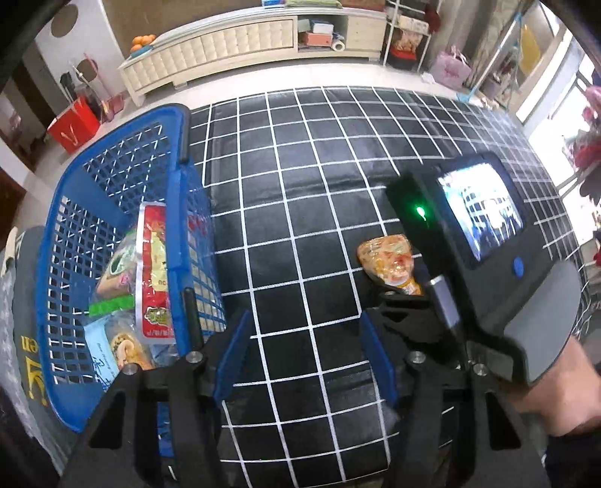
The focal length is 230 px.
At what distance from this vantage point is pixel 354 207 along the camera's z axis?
255 millimetres

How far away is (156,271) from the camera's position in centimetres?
15.8

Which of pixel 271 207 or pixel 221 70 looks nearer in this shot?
pixel 271 207

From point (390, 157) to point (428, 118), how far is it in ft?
0.533

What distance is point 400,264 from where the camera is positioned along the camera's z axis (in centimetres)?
21.0

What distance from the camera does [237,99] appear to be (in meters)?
0.331

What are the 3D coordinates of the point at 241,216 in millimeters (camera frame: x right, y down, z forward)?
(-70, -40, 250)

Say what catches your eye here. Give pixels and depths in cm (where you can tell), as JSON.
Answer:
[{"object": "red packet", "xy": [153, 270], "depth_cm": 15.7}, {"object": "blue mesh basket", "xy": [181, 157]}, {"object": "red bag", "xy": [74, 124]}, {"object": "cream low cabinet", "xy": [233, 48]}]

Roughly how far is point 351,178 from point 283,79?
3.896ft

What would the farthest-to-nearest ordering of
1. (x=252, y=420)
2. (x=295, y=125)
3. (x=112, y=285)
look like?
(x=295, y=125)
(x=252, y=420)
(x=112, y=285)

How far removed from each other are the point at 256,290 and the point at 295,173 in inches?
5.79

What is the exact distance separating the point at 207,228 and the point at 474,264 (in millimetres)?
221

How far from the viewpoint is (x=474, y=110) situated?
355mm

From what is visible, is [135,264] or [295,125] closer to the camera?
[135,264]

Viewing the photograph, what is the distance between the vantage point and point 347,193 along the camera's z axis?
0.261m

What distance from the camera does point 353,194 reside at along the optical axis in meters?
0.261

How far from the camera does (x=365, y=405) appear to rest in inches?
7.20

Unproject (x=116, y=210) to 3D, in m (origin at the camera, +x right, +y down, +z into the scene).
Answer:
(-0.236, -0.052, 0.215)
